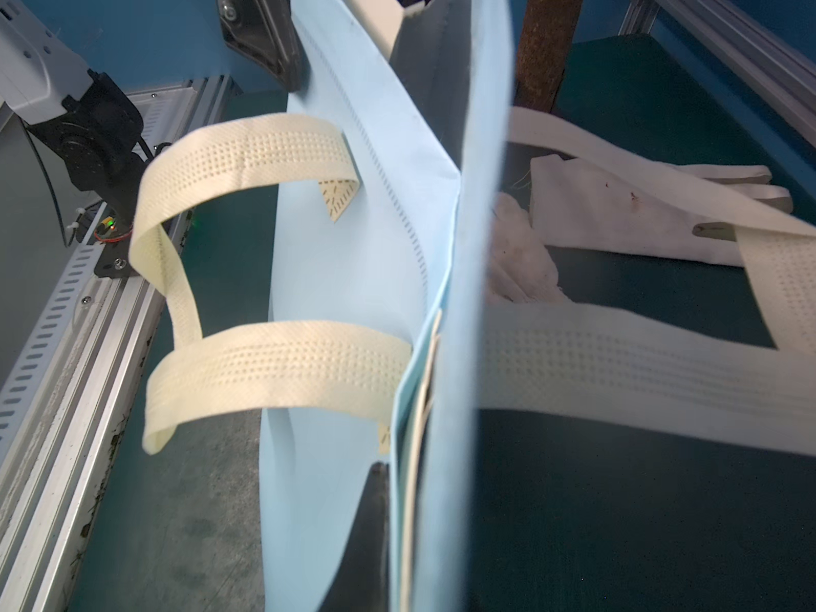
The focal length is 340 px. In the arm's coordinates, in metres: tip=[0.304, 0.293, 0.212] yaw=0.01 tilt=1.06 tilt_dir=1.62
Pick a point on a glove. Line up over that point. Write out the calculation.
Glove: at (636, 213)
Going straight down, the gripper lands at: (402, 524)
Error right in the picture ≈ 0.263 m
Error up in the picture ≈ 0.267 m
Picture right, in the arm's axes = (cos(yaw), sin(yaw)) = (cos(0.01), sin(0.01)) = (1.000, 0.010)
Picture up, in the arm's axes = (-sin(yaw), cos(yaw)) = (-0.010, 1.000)
Move = error right × picture right + error up × picture up = 0.263 × (1.000, 0.010) + 0.267 × (-0.010, 1.000) = (0.260, 0.270) m
Target = tip + move = (0.304, 0.293) + (0.260, 0.270) = (0.564, 0.563) m
Distance to move = √(0.260² + 0.270²) = 0.375 m
Lined up already (within 0.02 m)? 0.375 ≥ 0.02, so no
